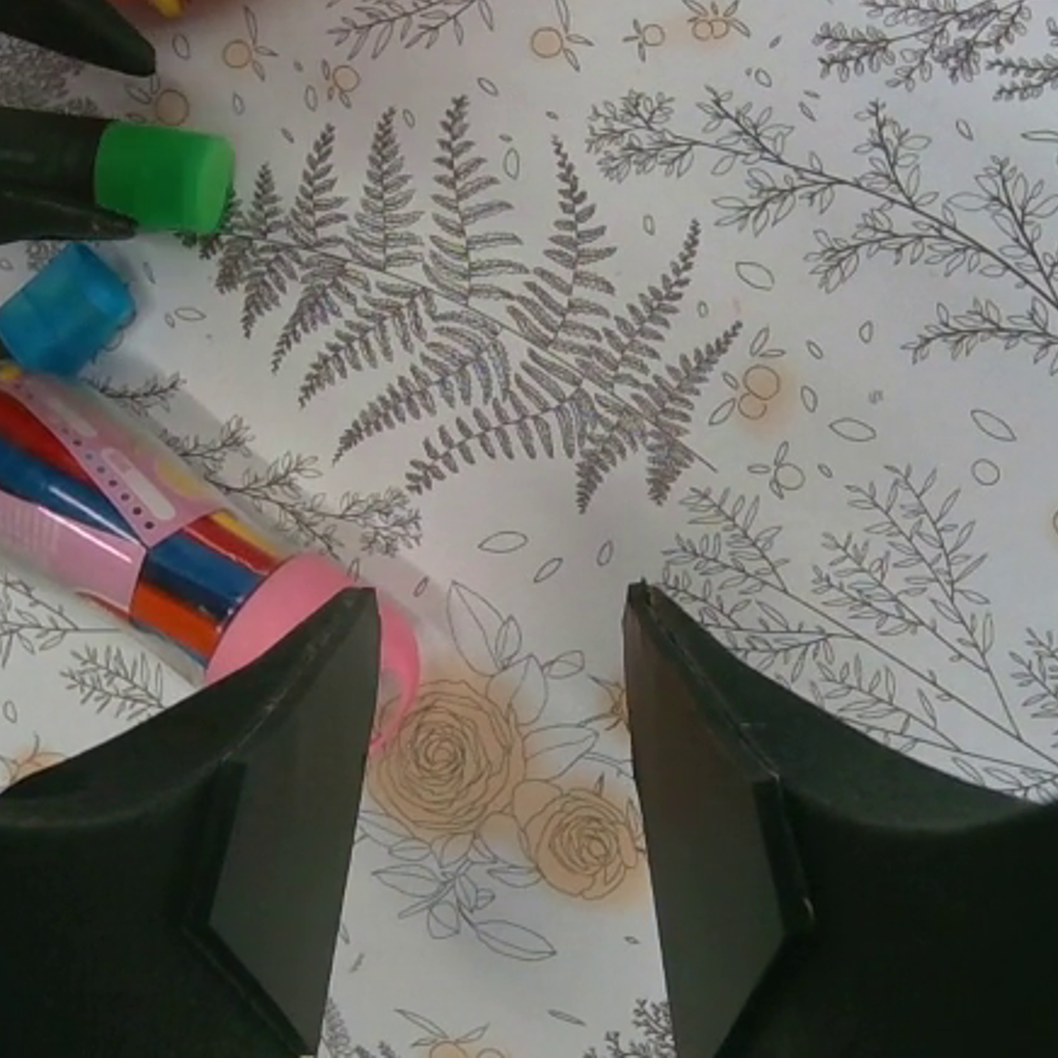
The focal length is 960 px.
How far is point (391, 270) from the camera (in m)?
0.256
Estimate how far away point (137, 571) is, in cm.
22.0
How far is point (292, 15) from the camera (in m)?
0.265
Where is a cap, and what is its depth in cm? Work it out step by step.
Pixel: (57, 323)
Opposite edges: (31, 279), (98, 352)
Size in pixels = √((98 − 31)² + (352 − 279)²) = 99 px
Actual size ≈ 2.7 cm
Depth = focal length × actual size / size in pixels = 960 × 2.7 / 99 = 26.2 cm
